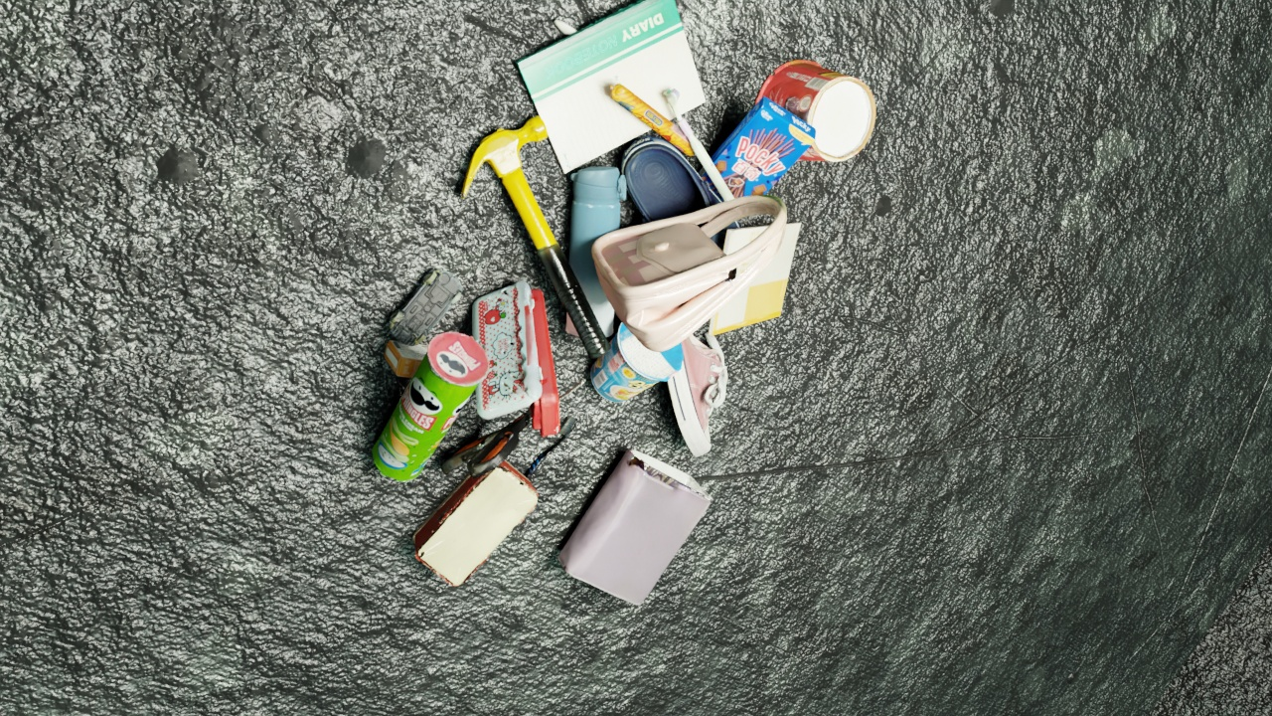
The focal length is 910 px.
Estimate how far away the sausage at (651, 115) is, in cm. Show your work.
Edge pixels: (608, 88), (693, 152)
Real size across the view ≈ 13.5 cm
Size in pixels = √((693 - 608)² + (152 - 88)²) = 106 px
Depth = focal length · real size / size in pixels = 910 · 13.5 / 106 = 115.9 cm
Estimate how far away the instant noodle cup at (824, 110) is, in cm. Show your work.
Edge pixels: (756, 101), (875, 101)
Real size across the view ≈ 15.9 cm
Size in pixels = 875 - 756 = 119 px
Depth = focal length · real size / size in pixels = 910 · 15.9 / 119 = 121.6 cm
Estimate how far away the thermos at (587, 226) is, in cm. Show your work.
Edge pixels: (614, 166), (604, 335)
Real size across the view ≈ 21.7 cm
Size in pixels = √((614 - 604)² + (335 - 166)²) = 169 px
Depth = focal length · real size / size in pixels = 910 · 21.7 / 169 = 116.8 cm
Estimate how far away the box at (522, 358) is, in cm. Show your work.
Edge pixels: (527, 284), (540, 435)
Real size across the view ≈ 18.4 cm
Size in pixels = √((540 - 527)² + (435 - 284)²) = 152 px
Depth = focal length · real size / size in pixels = 910 · 18.4 / 152 = 110.2 cm
